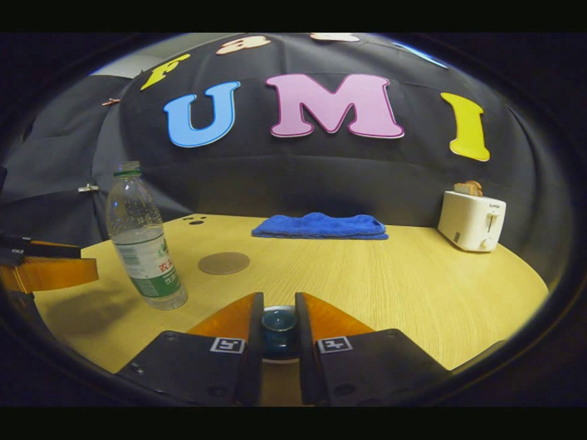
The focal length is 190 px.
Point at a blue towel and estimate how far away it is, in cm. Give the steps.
Pixel: (316, 225)
Edges: (260, 224), (384, 226)
Size in the image = √((384 − 260)² + (226 − 224)²) = 124 px
Real size ≈ 35.6 cm
Depth = focal length × real size / size in the image = 190 × 35.6 / 124 = 54.5 cm
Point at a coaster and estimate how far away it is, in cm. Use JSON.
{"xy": [224, 263], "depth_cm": 37.6}
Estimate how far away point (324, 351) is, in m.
0.062
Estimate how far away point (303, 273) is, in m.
0.331
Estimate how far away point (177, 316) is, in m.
0.209
